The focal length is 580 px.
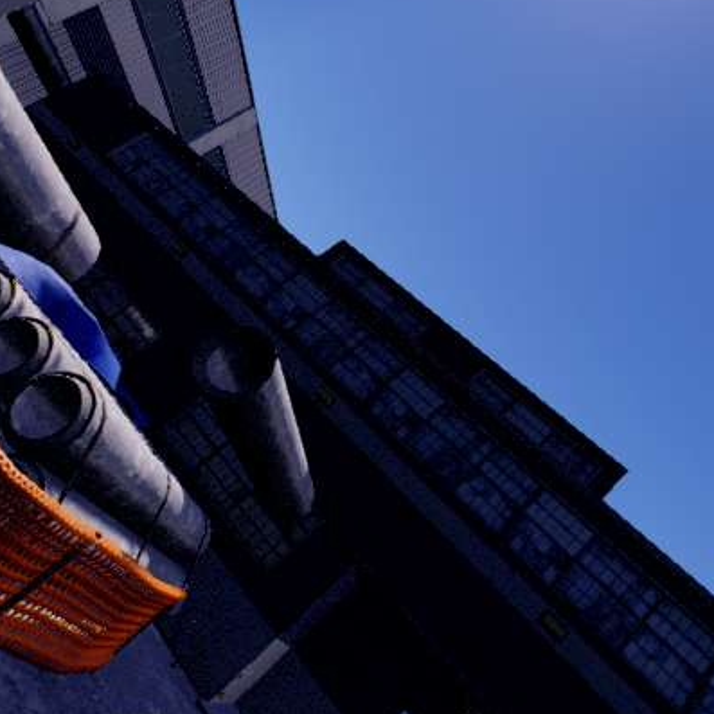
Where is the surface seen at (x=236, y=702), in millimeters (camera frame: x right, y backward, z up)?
(-2431, -11590, -6905)

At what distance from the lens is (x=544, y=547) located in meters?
11.2

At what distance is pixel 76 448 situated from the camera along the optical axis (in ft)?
20.8

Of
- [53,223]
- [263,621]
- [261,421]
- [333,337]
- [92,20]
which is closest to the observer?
[261,421]

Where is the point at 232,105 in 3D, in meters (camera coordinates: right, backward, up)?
(-6.08, -27.67, 12.31)

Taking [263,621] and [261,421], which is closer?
[261,421]

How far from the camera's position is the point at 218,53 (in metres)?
25.3

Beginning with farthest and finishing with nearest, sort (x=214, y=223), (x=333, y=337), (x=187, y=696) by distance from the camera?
(x=214, y=223) → (x=333, y=337) → (x=187, y=696)

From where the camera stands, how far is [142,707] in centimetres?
716

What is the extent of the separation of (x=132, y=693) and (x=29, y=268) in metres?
6.01

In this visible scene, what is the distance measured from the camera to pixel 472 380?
1640 cm

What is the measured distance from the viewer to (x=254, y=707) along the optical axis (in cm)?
1154

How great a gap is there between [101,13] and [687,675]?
85.6 ft

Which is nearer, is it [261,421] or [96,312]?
[261,421]

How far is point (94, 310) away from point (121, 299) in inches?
27.8

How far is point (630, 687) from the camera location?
32.4 feet

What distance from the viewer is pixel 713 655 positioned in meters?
10.2

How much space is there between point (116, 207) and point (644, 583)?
15.7 m

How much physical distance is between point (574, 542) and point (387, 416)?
4.41m

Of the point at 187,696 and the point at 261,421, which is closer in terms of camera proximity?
the point at 261,421

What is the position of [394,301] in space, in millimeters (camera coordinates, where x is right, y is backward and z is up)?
(1156, -18015, 1764)

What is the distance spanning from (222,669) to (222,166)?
25.3 m

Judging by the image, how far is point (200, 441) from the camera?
12490 millimetres
